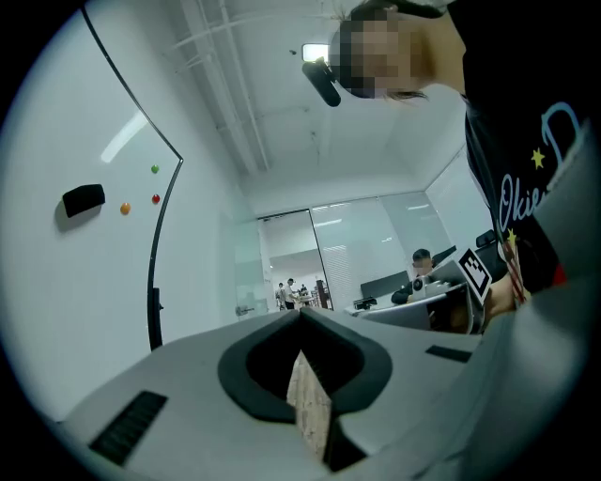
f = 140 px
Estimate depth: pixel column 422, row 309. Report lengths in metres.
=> The depth is 0.099 metres.
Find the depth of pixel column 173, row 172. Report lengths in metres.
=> 0.783 metres.
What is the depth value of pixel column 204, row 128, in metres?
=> Maybe 1.191 metres.
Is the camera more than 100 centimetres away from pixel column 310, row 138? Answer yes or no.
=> Yes.
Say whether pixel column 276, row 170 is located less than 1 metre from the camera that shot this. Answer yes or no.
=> No.
